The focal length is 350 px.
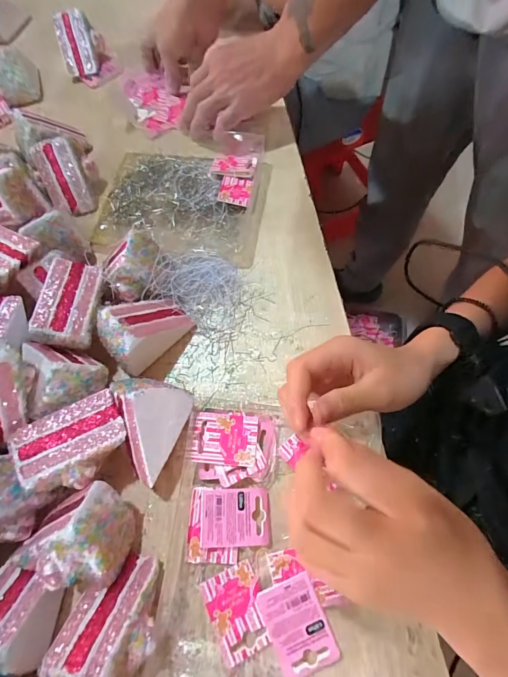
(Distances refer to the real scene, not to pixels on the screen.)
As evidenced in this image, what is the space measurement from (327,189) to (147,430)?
1240 mm

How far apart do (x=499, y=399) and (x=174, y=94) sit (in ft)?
1.905

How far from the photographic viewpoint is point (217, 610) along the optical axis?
28.2 cm

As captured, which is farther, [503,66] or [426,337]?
[503,66]

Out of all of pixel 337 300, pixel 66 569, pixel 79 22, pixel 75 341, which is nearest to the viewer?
pixel 66 569

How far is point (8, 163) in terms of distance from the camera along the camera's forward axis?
42.7 cm

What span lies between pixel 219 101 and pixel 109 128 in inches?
7.69

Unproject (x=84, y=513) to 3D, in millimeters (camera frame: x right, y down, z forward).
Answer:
(-128, 132, 267)

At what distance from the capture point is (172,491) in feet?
1.081

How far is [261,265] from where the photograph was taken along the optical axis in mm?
421

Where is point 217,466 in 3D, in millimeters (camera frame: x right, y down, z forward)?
(-33, 115, 319)

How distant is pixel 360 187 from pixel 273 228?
1.049 meters

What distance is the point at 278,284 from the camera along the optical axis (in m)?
0.410

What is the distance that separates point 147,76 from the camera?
534mm

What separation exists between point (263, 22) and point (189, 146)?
0.303 metres

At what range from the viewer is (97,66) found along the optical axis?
22.21 inches

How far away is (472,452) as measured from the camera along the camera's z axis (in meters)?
0.341

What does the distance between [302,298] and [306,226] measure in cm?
10.0

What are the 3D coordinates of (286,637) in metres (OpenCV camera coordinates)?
(0.025, 0.227, 0.268)

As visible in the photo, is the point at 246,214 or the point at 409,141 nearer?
the point at 246,214

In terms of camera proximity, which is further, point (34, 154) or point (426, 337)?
point (34, 154)

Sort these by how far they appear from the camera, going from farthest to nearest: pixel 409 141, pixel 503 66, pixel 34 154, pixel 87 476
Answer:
pixel 409 141 > pixel 503 66 > pixel 34 154 > pixel 87 476

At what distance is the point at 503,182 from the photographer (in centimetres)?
56.6
